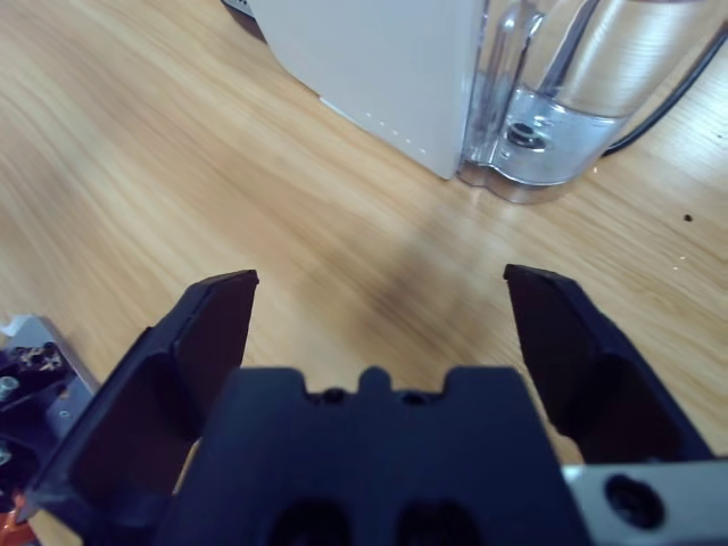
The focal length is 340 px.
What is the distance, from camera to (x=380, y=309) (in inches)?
8.73

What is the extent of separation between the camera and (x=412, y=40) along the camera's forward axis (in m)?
0.145

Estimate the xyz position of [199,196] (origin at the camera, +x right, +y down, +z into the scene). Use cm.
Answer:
(-13.5, -7.3, 26.2)

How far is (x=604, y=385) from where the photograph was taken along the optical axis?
7.7 centimetres

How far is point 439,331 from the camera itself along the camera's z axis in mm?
213

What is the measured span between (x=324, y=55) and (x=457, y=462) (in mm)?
235

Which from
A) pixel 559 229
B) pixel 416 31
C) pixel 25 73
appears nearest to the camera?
pixel 416 31

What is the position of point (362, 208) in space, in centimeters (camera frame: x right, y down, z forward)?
(-0.8, -5.7, 23.9)

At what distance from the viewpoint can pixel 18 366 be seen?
21.1 centimetres

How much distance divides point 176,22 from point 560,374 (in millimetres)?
419

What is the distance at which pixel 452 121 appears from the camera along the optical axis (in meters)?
0.175

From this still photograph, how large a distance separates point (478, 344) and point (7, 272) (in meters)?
0.389

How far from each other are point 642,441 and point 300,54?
0.886 feet

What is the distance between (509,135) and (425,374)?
5.56 inches

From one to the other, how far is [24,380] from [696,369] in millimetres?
419

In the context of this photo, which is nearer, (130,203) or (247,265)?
(247,265)

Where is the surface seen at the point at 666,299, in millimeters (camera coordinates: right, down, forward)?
(172, 6, 196)

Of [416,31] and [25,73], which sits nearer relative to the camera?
[416,31]

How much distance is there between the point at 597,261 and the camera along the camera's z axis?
8.14 inches

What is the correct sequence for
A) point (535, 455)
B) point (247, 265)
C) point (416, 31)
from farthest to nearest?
point (247, 265), point (416, 31), point (535, 455)

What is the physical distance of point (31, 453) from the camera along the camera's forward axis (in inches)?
8.44

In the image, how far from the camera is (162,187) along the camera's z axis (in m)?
0.270

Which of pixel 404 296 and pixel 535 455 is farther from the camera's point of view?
pixel 404 296
